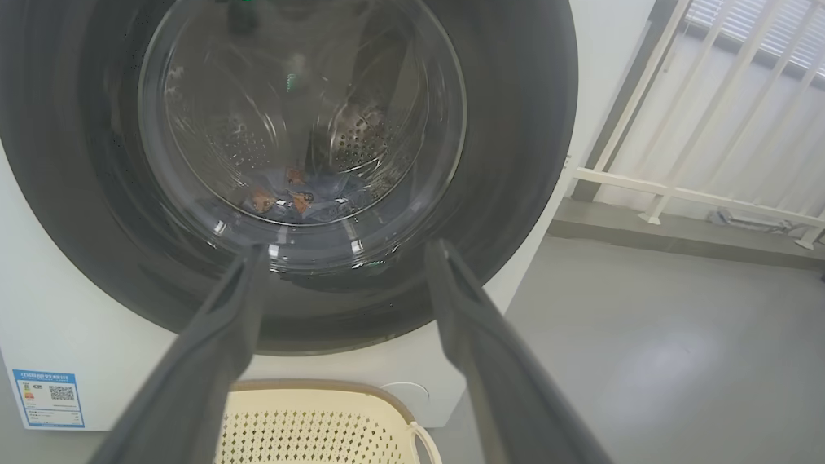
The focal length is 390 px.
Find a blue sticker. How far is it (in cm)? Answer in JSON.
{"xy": [49, 395], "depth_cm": 44.5}
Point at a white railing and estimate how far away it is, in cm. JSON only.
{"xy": [751, 123], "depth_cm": 142.2}
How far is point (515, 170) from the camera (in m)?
0.37
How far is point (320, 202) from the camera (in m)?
0.46
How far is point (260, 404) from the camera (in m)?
0.48
